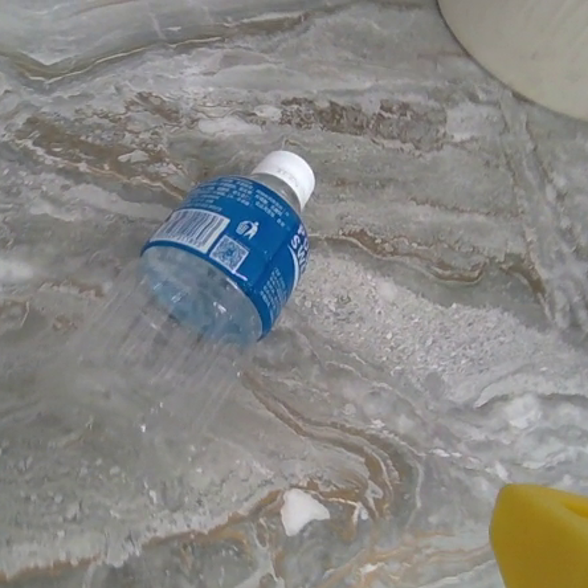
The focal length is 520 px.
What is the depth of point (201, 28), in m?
0.35
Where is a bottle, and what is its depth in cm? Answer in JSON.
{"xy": [155, 363], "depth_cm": 24.2}
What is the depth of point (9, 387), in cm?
22.5
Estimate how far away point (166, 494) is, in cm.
21.8
